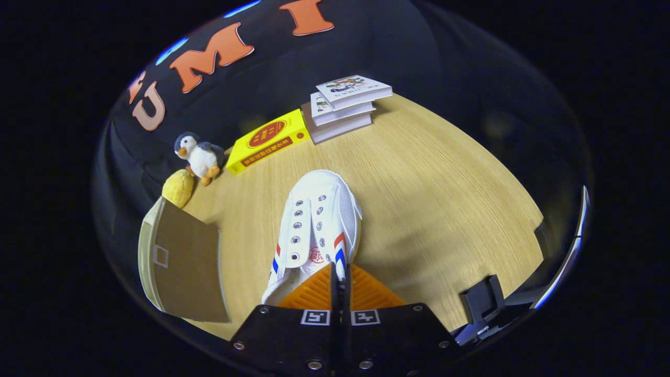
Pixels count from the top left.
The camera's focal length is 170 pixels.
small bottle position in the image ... Small bottle not found.
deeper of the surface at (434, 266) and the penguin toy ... penguin toy
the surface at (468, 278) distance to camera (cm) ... 14
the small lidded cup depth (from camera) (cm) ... No small lidded cup in view.
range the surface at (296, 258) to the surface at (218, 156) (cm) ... 56
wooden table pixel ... (445, 199)
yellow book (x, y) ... (268, 141)
